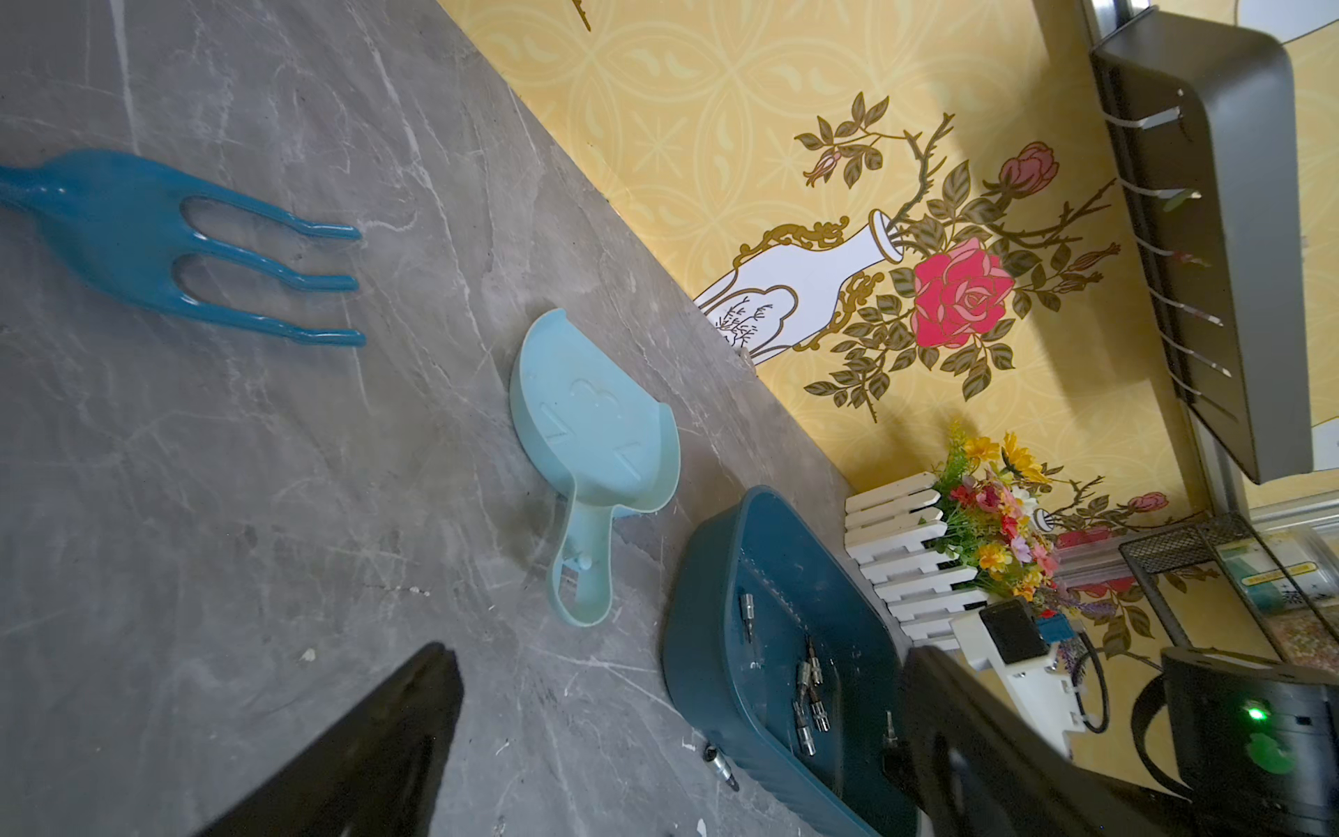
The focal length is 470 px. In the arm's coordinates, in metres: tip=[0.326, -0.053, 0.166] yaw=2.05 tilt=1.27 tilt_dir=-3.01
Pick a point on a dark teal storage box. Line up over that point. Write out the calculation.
Dark teal storage box: pixel (755, 550)
Where the gripper would land: (369, 727)
Offset right in the picture ≈ 0.261 m
Offset up in the picture ≈ 0.136 m
Picture right, in the arm's axes = (cos(yaw), sin(yaw)) = (cos(2.05), sin(2.05)) = (-0.461, 0.887)
Picture up, in the arm's axes = (-sin(yaw), cos(yaw)) = (-0.887, -0.461)
Move = offset right * picture right + offset up * picture up = 0.261 * (-0.461, 0.887) + 0.136 * (-0.887, -0.461) = (-0.241, 0.169) m
New position = tip + move = (0.326, -0.053) + (-0.241, 0.169) = (0.085, 0.116) m
Length of the move = sqrt((-0.241)^2 + 0.169^2) = 0.294 m
Lined up before moving (within 0.02 m)? 0.294 >= 0.02, so no
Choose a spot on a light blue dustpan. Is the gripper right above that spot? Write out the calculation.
Light blue dustpan: pixel (597, 434)
Where the gripper would land: (369, 727)
Offset right in the picture ≈ 0.091 m
Offset up in the picture ≈ 0.173 m
Picture right, in the arm's axes = (cos(yaw), sin(yaw)) = (cos(2.05), sin(2.05)) = (-0.461, 0.887)
Picture up, in the arm's axes = (-sin(yaw), cos(yaw)) = (-0.887, -0.461)
Move = offset right * picture right + offset up * picture up = 0.091 * (-0.461, 0.887) + 0.173 * (-0.887, -0.461) = (-0.195, 0.001) m
New position = tip + move = (0.326, -0.053) + (-0.195, 0.001) = (0.131, -0.052) m
Length of the move = sqrt((-0.195)^2 + 0.001^2) = 0.195 m
Lined up (within 0.02 m)? 0.195 >= 0.02, so no
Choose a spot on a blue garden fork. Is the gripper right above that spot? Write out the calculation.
Blue garden fork: pixel (137, 199)
Where the gripper would land: (369, 727)
Offset right in the picture ≈ -0.149 m
Offset up in the picture ≈ 0.156 m
Picture right, in the arm's axes = (cos(yaw), sin(yaw)) = (cos(2.05), sin(2.05)) = (-0.461, 0.887)
Picture up, in the arm's axes = (-sin(yaw), cos(yaw)) = (-0.887, -0.461)
Move = offset right * picture right + offset up * picture up = -0.149 * (-0.461, 0.887) + 0.156 * (-0.887, -0.461) = (-0.070, -0.204) m
New position = tip + move = (0.326, -0.053) + (-0.070, -0.204) = (0.256, -0.257) m
Length of the move = sqrt((-0.070)^2 + (-0.204)^2) = 0.216 m
Lined up (within 0.02 m)? 0.216 >= 0.02, so no
